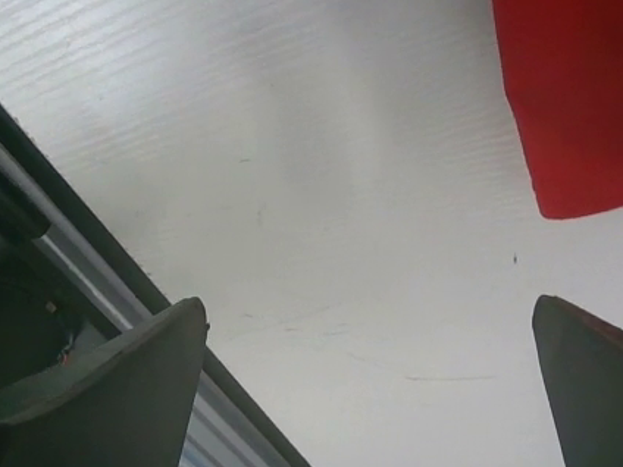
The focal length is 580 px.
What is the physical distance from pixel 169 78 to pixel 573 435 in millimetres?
180

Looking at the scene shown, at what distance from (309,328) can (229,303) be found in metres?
0.043

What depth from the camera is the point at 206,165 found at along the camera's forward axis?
24.3 centimetres

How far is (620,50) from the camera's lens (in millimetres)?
172

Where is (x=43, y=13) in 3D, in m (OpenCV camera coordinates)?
(-0.097, -0.079, 0.214)

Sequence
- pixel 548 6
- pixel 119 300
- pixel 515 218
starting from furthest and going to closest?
pixel 119 300, pixel 515 218, pixel 548 6

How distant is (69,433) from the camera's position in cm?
8.3

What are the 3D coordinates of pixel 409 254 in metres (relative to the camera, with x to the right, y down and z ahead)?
(0.043, 0.010, 0.253)

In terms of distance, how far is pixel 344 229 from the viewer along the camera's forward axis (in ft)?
0.823

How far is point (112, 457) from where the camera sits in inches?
3.78

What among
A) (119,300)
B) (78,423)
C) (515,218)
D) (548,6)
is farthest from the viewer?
(119,300)

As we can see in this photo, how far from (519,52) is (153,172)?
0.506 ft

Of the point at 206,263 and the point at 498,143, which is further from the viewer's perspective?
the point at 206,263

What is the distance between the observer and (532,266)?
0.244 meters

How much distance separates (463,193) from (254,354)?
0.159 metres

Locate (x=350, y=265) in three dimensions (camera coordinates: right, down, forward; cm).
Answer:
(1.8, 1.5, 26.3)

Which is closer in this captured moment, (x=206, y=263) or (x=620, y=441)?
(x=620, y=441)

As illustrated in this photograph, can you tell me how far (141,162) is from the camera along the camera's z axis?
0.816 ft

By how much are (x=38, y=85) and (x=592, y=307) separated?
255 millimetres

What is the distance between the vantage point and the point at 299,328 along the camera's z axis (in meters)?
0.301

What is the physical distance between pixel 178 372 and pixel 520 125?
137 millimetres

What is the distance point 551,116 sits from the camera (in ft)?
0.621

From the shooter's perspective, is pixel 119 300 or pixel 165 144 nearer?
pixel 165 144
